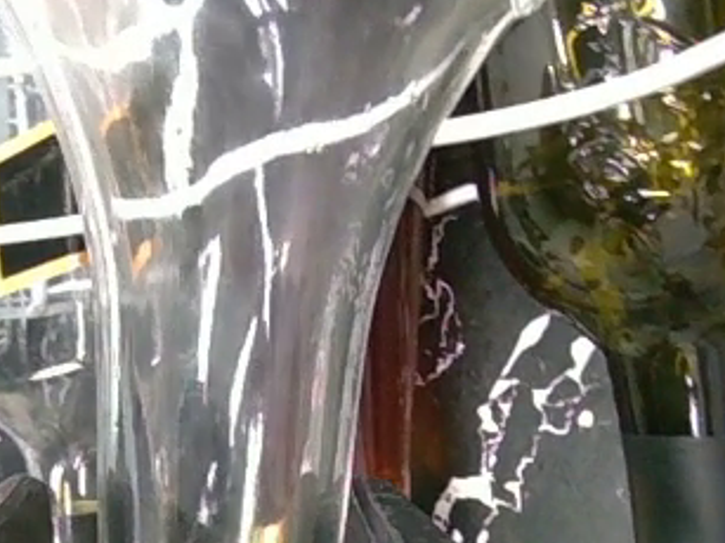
Where along the depth axis is pixel (376, 1), counting from the camera? Answer: 113 mm
Is pixel (704, 100) more remote from the camera than pixel (50, 62)? Write 1 for yes and 0 for no. Answer: 1
Is pixel (152, 459) out past 300 mm from the camera? Write 1 for yes and 0 for no. Answer: 0
How do pixel (551, 527) and pixel (537, 145) compare, which is closer to the camera? Answer: Pixel (537, 145)
